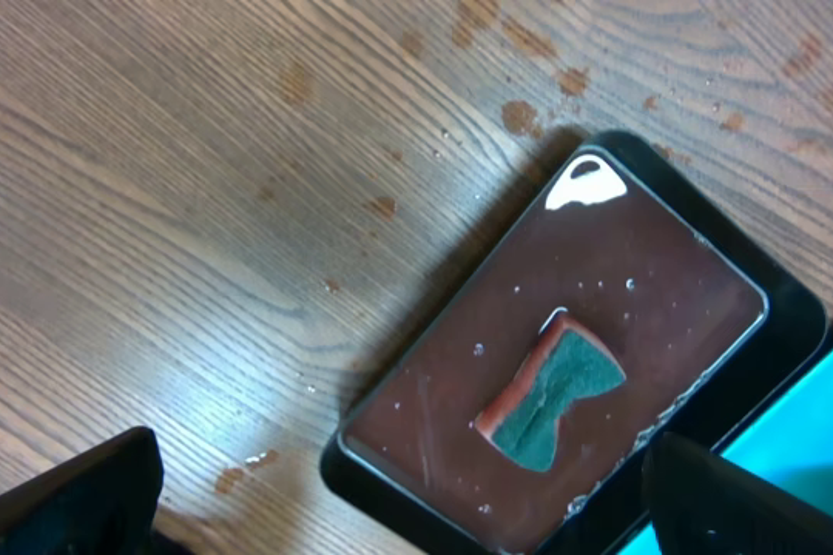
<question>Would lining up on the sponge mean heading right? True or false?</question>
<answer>True</answer>
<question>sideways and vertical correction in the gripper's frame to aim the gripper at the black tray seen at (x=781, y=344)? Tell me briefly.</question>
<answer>It's 232 mm right and 99 mm down.</answer>
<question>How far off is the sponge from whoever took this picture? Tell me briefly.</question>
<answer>I'd say 307 mm.</answer>
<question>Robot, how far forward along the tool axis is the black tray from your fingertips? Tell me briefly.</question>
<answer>Still 186 mm.</answer>
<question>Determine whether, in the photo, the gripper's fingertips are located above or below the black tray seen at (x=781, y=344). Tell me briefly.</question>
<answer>The gripper's fingertips appear below the black tray seen at (x=781, y=344) in the photo.</answer>
